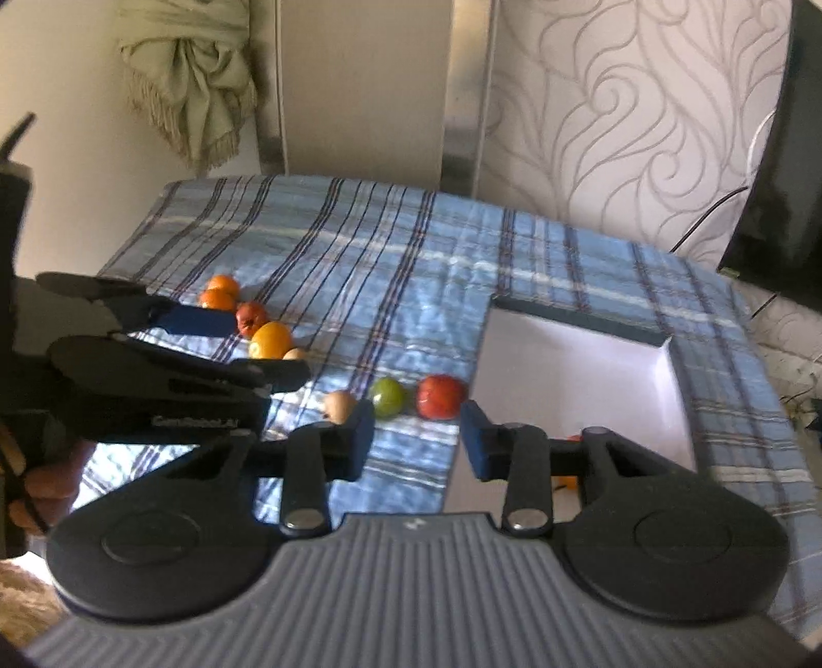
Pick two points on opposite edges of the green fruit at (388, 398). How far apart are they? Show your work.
Real span ≈ 2.7 cm
Edges: (381, 378), (394, 415)
Span in pixels = √((394 − 381)² + (415 − 378)²) = 39 px
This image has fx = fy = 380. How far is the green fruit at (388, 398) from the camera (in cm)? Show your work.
Distance from the camera = focal length × real span / span in pixels = 380 × 2.7 / 39 = 26.3 cm
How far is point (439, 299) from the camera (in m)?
0.368
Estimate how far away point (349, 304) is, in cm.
35.5
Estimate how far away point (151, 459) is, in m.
0.206
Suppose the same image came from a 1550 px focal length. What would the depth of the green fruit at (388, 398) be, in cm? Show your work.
Distance from the camera = focal length × real span / span in pixels = 1550 × 2.7 / 39 = 107.3 cm
